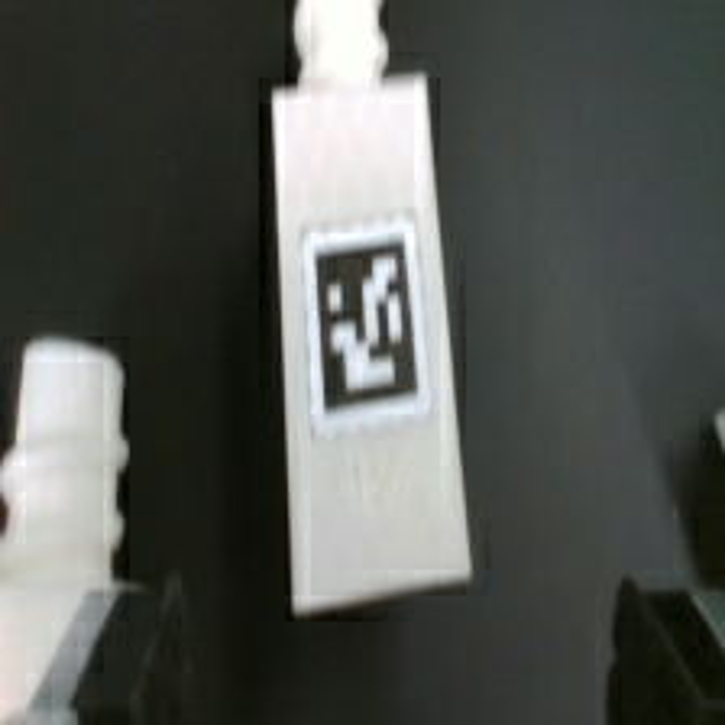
The real width of the white block at <380, 509> is roughly 1.4 inches.
In camera coordinates, the white block at <380, 509> has a depth of 4.0 inches.
